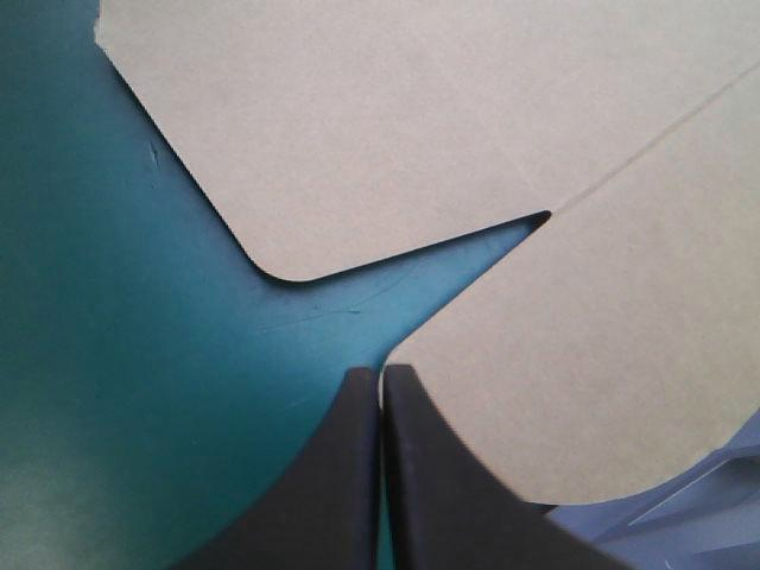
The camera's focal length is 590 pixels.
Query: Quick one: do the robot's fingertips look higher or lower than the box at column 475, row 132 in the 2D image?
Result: Lower.
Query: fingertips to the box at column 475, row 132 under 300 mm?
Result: Yes.
